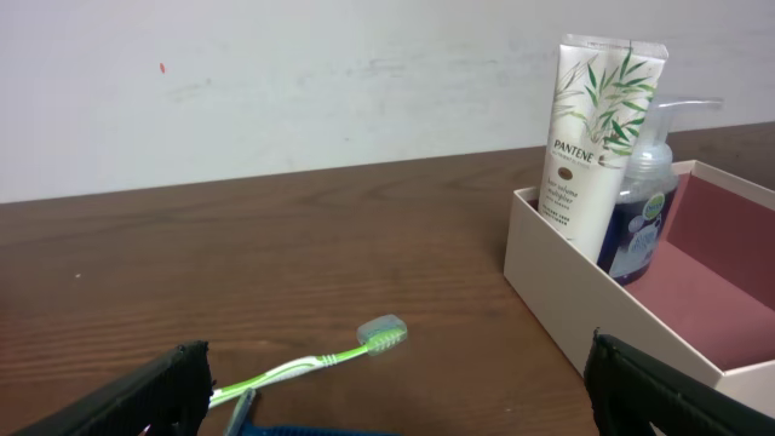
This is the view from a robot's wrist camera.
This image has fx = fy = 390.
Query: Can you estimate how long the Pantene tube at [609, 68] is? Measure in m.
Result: 0.130m
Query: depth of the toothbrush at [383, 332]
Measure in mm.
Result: 318mm
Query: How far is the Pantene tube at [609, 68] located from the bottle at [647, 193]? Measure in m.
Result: 0.115m
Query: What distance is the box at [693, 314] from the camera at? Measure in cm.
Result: 32.7cm
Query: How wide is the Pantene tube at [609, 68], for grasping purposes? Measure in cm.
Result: 5.4cm
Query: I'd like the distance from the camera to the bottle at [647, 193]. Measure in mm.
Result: 302mm
